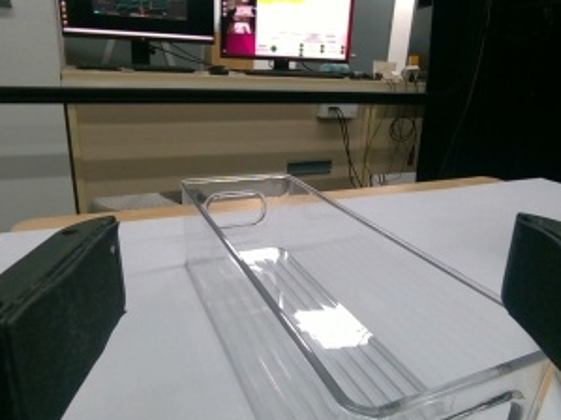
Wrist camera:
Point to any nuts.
I don't see any nuts in this image.
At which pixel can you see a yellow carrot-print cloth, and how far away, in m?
I can't answer that: there isn't a yellow carrot-print cloth in the photo.
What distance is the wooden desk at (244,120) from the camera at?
1.56m
